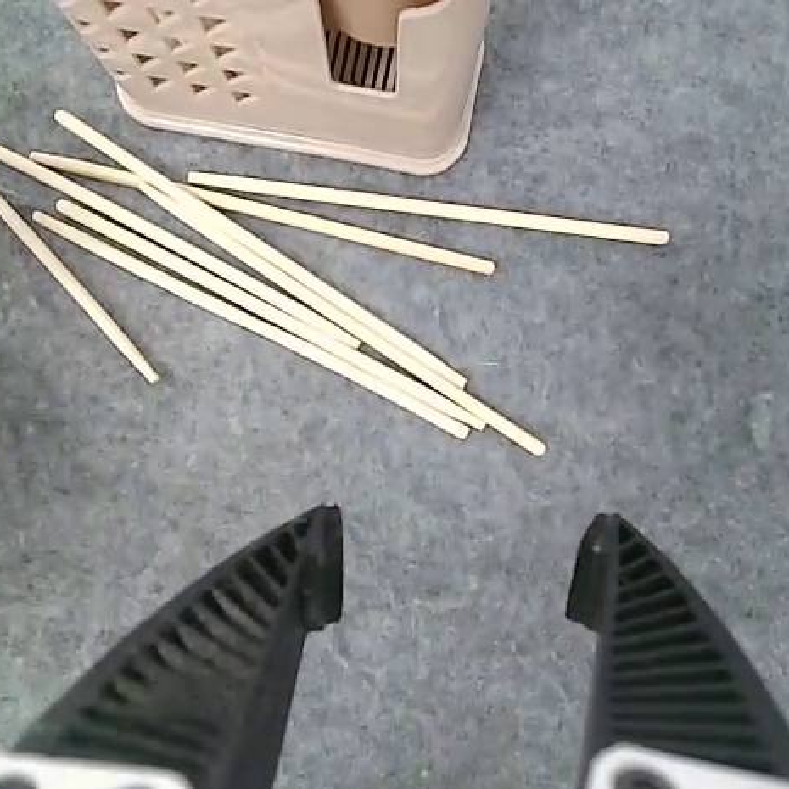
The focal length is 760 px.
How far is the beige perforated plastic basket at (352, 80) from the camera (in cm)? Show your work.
Physical size ≈ 13.6 cm
Opposite edges: (117, 87), (475, 87)
Size in pixels = 475 - 117 = 358 px
Distance from the camera = focal length * physical size / size in pixels = 760 * 13.6 / 358 = 28.9 cm
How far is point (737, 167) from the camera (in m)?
0.318
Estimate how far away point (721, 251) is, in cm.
31.4
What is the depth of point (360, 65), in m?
0.258
